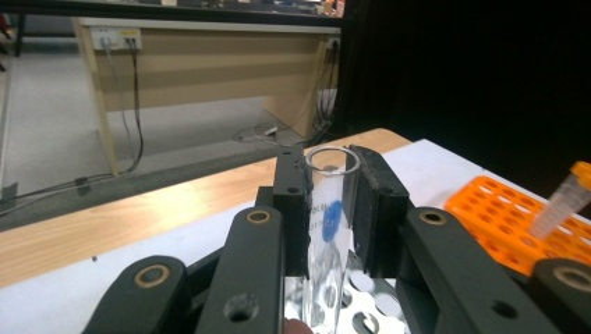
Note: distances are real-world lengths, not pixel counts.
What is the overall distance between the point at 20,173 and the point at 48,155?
172mm

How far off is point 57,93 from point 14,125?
54.6cm

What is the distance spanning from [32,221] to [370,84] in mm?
1543

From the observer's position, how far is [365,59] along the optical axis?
1400mm

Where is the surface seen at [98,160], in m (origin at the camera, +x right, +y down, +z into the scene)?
(-1.032, -0.033, 1.574)

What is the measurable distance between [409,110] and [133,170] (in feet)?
4.493

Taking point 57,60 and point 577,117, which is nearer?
point 577,117

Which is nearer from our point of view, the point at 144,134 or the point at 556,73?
the point at 556,73

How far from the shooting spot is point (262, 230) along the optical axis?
0.222ft

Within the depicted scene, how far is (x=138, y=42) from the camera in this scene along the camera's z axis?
1.230 m

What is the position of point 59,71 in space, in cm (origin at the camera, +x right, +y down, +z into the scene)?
(-205.1, -83.1, 260.6)

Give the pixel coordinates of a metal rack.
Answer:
(363, 308)

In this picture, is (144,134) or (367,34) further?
(144,134)

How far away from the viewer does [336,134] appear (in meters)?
1.615

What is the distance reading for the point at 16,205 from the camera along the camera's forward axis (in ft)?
4.054

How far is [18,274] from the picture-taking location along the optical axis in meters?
0.287

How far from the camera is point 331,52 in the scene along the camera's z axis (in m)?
1.771

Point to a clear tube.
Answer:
(331, 224)

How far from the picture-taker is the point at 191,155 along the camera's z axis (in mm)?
1719
